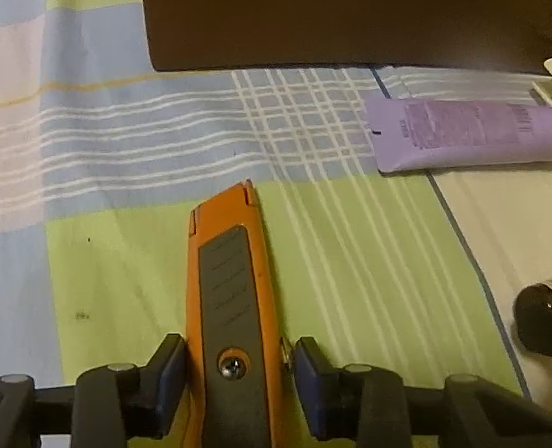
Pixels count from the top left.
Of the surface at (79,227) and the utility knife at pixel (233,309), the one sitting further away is the surface at (79,227).
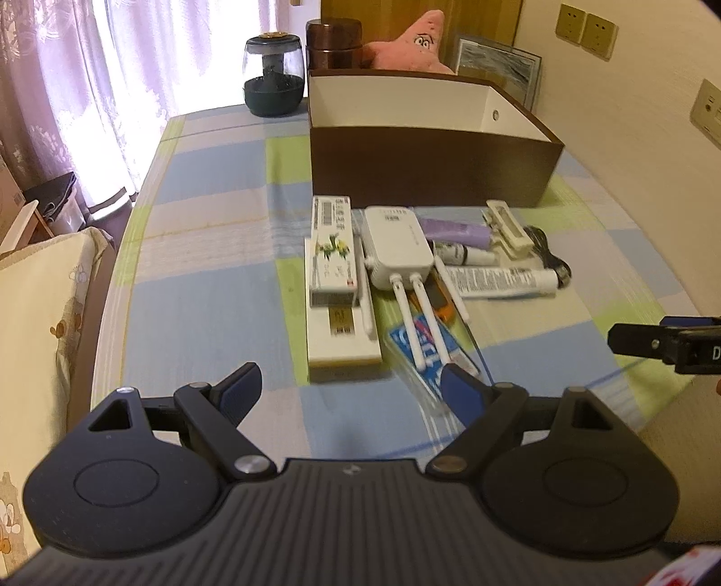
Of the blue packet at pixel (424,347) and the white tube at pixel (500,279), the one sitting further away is the white tube.
